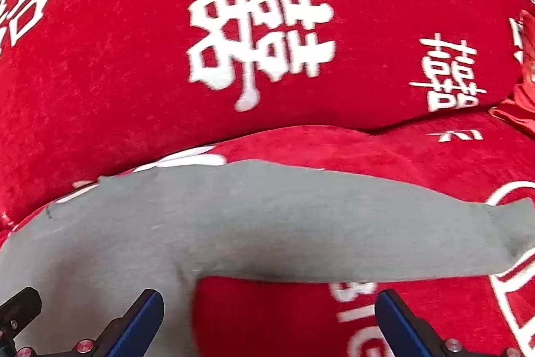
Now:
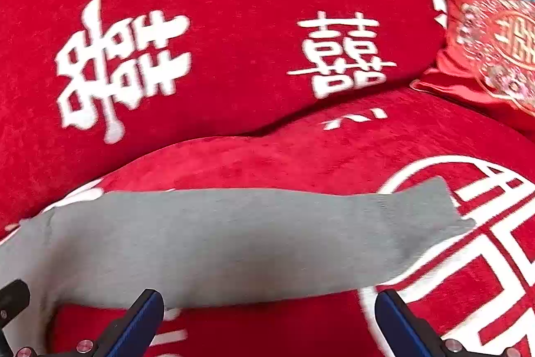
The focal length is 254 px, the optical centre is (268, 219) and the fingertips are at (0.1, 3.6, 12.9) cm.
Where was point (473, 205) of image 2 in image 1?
out of view
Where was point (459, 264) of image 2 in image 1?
out of view
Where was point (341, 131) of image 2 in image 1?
[452, 146]
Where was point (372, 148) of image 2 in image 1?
[477, 165]
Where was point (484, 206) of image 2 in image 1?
out of view
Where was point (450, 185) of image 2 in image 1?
out of view
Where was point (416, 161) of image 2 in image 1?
[510, 182]
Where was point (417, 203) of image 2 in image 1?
[516, 216]
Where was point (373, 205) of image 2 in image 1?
[486, 212]
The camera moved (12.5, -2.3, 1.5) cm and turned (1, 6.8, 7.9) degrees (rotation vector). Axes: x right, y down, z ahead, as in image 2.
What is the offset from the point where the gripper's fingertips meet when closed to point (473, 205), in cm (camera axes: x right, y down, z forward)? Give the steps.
Same point in image 1: out of view, so can't triangulate
Estimated depth: about 19.4 cm
Right of the camera: about 20.6 cm
Down from the camera: about -1.4 cm
Offset = (right, down, depth) - fingertips = (20.6, -1.4, 19.4) - (0.1, 3.6, 12.9) = (20.5, -5.0, 6.5) cm
Between the fingers? no
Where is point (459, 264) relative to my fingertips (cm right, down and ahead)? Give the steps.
Same point in image 1: out of view, so can't triangulate
Estimated depth: about 16.6 cm
Right of the camera: about 16.0 cm
Down from the camera: about 3.7 cm
Offset = (right, down, depth) - fingertips = (16.0, 3.7, 16.6) - (0.1, 3.6, 12.9) = (15.9, 0.1, 3.7) cm
Between the fingers? no
